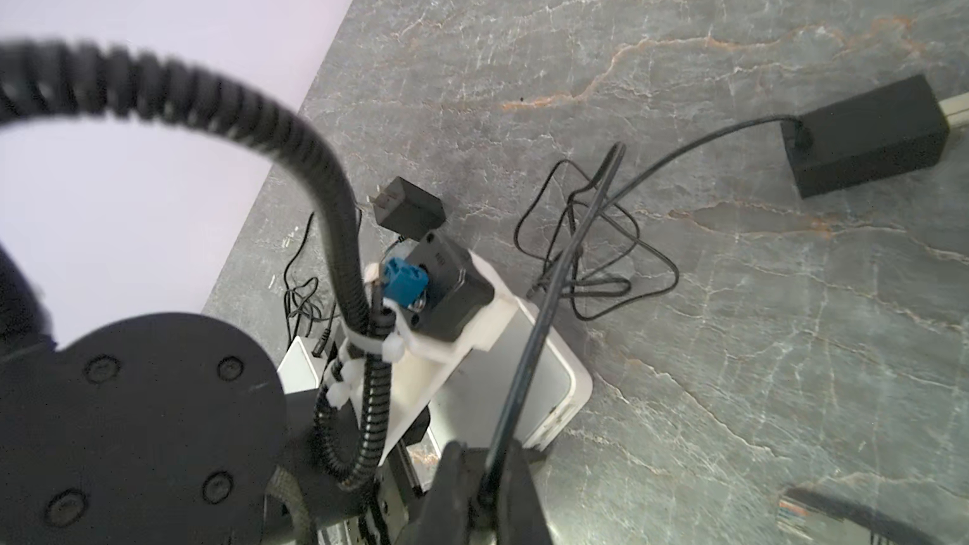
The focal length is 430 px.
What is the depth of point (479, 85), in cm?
39.3
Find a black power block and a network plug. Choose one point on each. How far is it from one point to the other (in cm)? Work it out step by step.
Black power block: pixel (871, 146), depth ≈ 17.8 cm
Network plug: pixel (797, 508), depth ≈ 17.4 cm
Offset across the image ≈ 14.3 cm
Depth offset = 17.8 - 17.4 = 0.4 cm
Total distance = √(offset across the image² + depth offset²) = √(14.3² + 0.4²) = 14.3 cm
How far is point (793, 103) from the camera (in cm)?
22.4
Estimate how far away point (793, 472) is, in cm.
18.2
